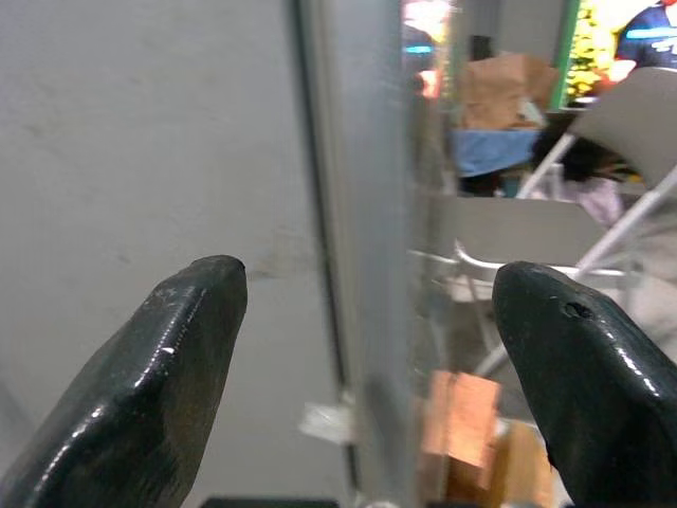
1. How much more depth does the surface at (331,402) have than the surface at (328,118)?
9.1cm
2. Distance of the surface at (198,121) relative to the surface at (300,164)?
5.3cm
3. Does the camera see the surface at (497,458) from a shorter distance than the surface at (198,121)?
No
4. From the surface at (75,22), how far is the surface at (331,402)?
24.1cm
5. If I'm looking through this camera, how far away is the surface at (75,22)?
19.3cm
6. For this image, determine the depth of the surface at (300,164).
19.4cm
